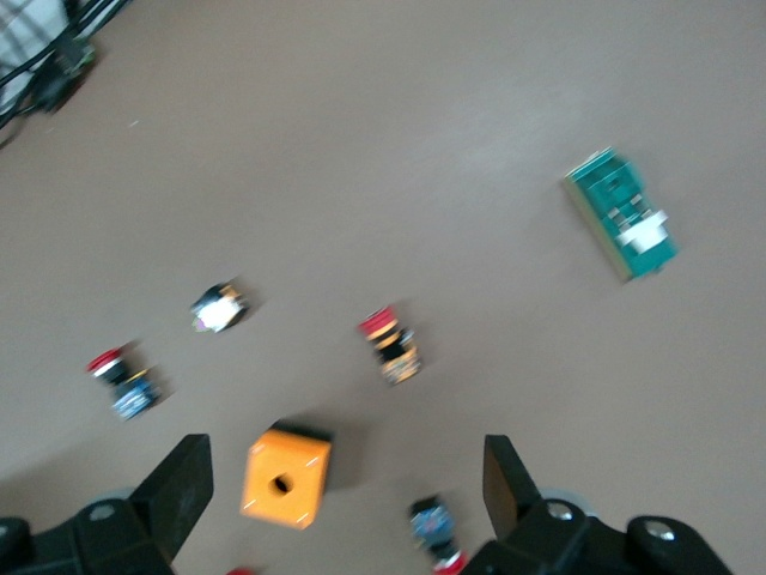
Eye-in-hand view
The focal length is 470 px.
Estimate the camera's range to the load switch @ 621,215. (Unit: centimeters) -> 42.8 cm
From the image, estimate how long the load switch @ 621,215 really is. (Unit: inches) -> 4.8 in
